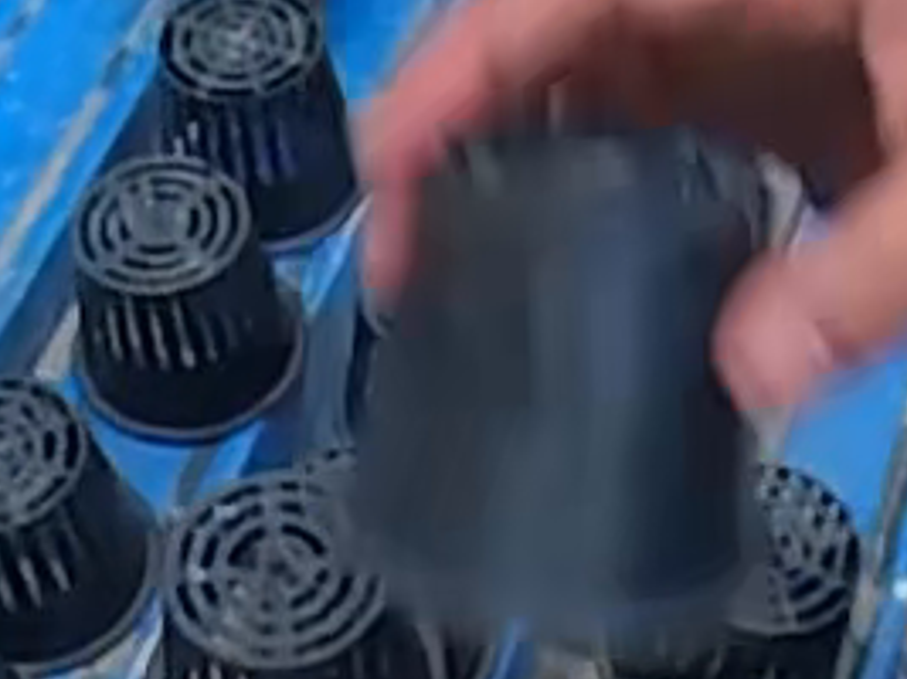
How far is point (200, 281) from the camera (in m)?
0.618
